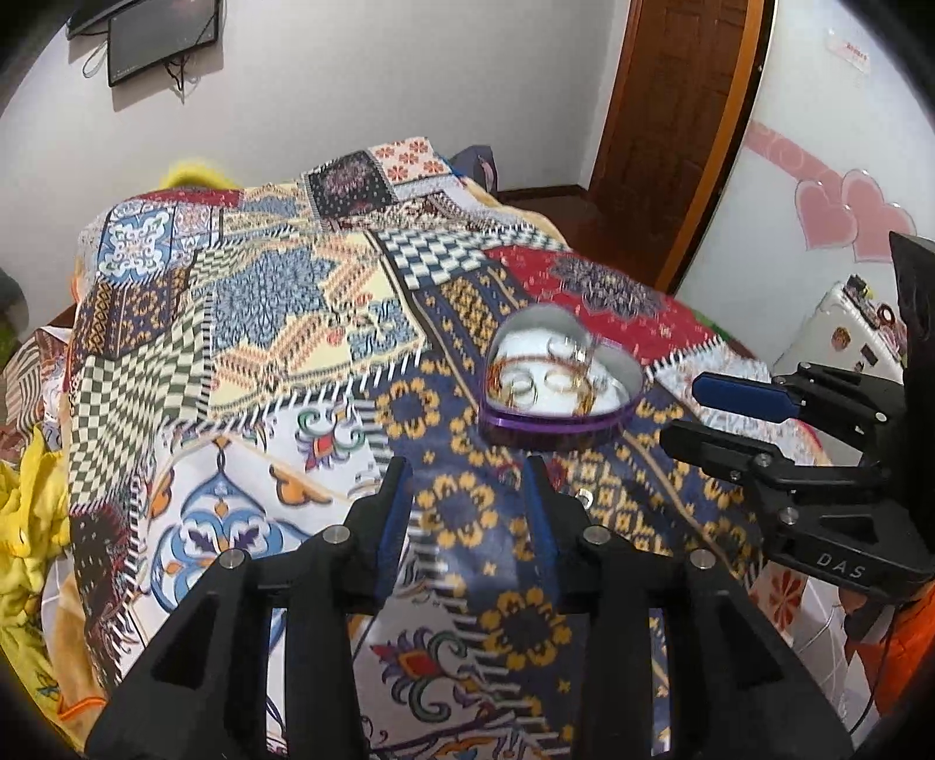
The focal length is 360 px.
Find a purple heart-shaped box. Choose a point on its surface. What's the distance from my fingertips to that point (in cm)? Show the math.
Where the fingertips would meet: at (468, 471), depth ≈ 13.1 cm
Purple heart-shaped box: at (614, 409), depth ≈ 18.1 cm
Forward = object depth - fingertip depth = 18.1 - 13.1 = 5.0 cm
Right of the fingertips ≈ 7.8 cm
Down from the fingertips ≈ -1.8 cm
Distance = √(forward² + right² + down²) = √(5.0² + 7.8² + (-1.8)²) = 9.4 cm
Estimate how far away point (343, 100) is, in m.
0.959
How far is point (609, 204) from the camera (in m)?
1.820
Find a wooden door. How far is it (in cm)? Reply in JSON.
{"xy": [671, 117], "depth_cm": 120.5}
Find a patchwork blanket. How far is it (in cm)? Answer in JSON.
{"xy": [280, 304], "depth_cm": 26.2}
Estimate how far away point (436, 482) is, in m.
0.188
